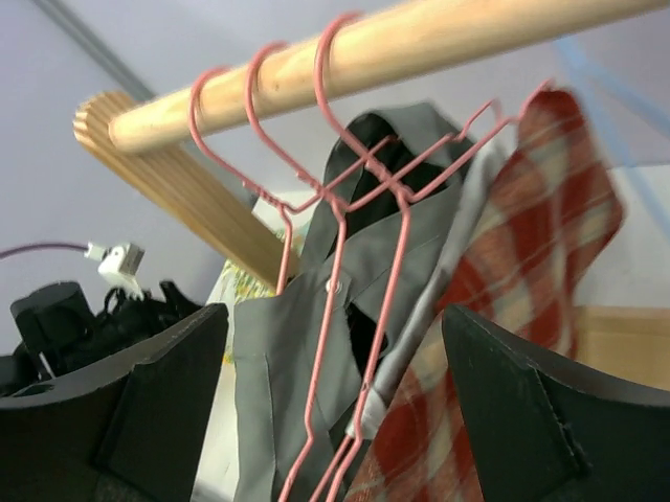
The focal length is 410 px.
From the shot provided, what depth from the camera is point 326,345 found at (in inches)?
11.76

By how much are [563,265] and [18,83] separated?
92.3 centimetres

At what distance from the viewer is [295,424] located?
0.285 m

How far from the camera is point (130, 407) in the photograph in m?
0.078

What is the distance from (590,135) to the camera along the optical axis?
0.358 metres

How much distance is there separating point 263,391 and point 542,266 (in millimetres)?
249

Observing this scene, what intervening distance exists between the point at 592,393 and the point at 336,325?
24.2 centimetres

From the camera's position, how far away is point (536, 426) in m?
0.078

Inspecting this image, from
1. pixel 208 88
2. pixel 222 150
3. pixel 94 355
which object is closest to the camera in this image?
pixel 208 88

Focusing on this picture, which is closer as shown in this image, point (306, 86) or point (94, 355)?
point (306, 86)

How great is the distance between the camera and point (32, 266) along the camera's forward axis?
765 millimetres

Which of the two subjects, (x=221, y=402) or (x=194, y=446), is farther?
(x=221, y=402)

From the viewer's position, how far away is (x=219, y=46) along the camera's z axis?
28.87 inches

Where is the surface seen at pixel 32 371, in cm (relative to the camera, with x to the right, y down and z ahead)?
(-34.6, 13.1, 45.7)

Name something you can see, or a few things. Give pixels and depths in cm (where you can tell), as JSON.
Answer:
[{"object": "grey cloth", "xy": [284, 378], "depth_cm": 28.7}, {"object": "pink hangers", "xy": [335, 209]}, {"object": "plaid", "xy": [523, 263], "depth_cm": 32.6}]

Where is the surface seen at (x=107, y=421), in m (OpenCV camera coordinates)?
(-0.040, 0.029, 0.070)

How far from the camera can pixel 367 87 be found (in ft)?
0.567

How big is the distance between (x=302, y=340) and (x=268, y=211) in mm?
846
